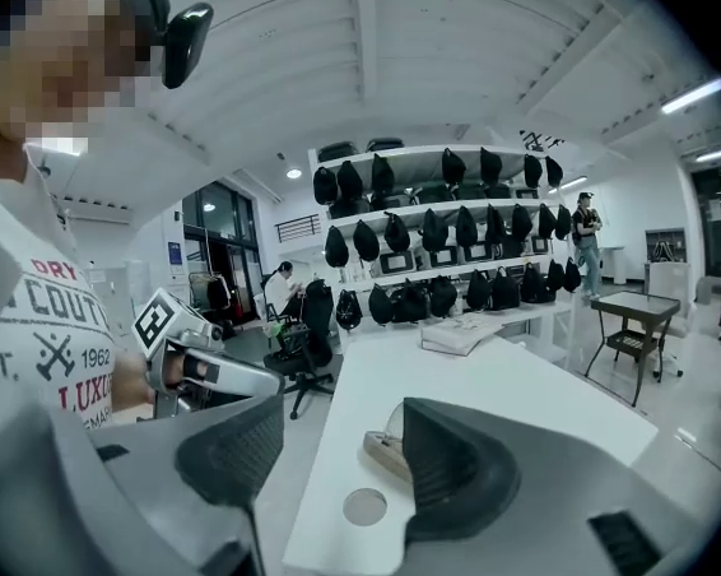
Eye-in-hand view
From the camera's viewpoint, the closer of the point at (375, 189) and the case at (385, 447) is the case at (385, 447).
Between the white box at (460, 337) and the case at (385, 447), the distance is 0.45 metres.
Looking through the camera, the point at (296, 170) is about 5.15 metres away.
From the viewpoint, the point at (175, 212) is farther than the white box at (460, 337) by approximately 2.15 metres.
The direct distance between the point at (422, 221) and the point at (299, 363) works out to 1.52 metres.
The point at (299, 363) has a depth from the camera of 1.45 metres.
